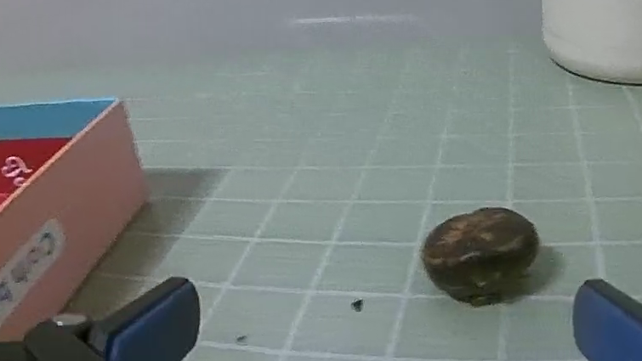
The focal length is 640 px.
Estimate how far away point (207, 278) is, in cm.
25.6
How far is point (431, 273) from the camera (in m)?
0.22
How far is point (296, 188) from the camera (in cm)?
32.0
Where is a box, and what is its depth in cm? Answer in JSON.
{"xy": [42, 187], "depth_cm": 23.0}
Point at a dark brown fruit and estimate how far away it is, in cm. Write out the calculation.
Position in the image: (477, 256)
Opposite edges: (451, 295), (506, 208)
Size in pixels = sqrt((506 - 451)^2 + (295 - 208)^2) = 103 px
Real size ≈ 3.7 cm
Depth = focal length * real size / size in pixels = 640 * 3.7 / 103 = 23.0 cm
